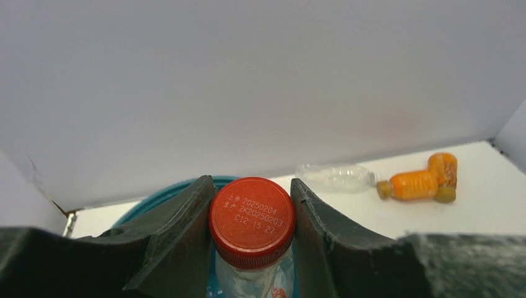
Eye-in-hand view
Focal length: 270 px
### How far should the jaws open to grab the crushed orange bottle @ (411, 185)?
6 cm

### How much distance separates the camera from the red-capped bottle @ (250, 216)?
11 cm

